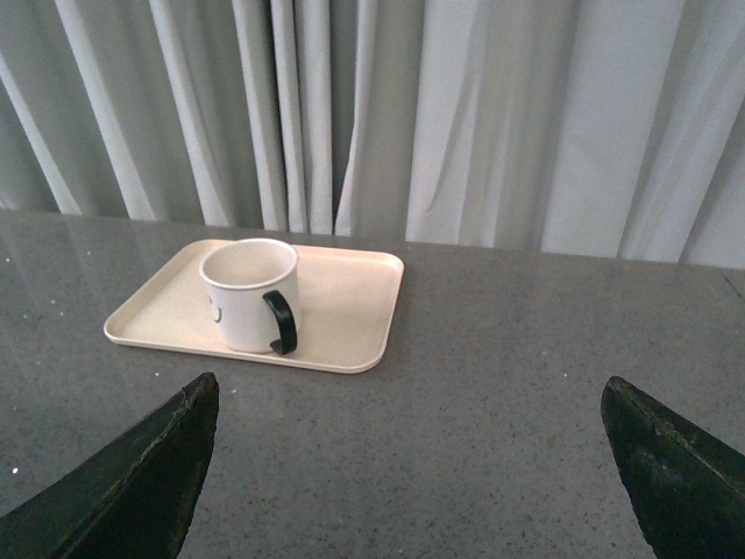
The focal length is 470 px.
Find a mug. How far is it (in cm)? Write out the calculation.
Pixel: (249, 274)
Edge pixels: (248, 239), (253, 352)
Span in the image = sqrt((253 - 248)**2 + (352 - 239)**2) = 113 px
Real span ~ 11.9 cm
Depth = focal length * real span / span in the image = 470 * 11.9 / 113 = 49.5 cm
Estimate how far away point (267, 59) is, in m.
0.579
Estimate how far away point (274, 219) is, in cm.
70.2
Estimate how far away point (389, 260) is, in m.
0.613
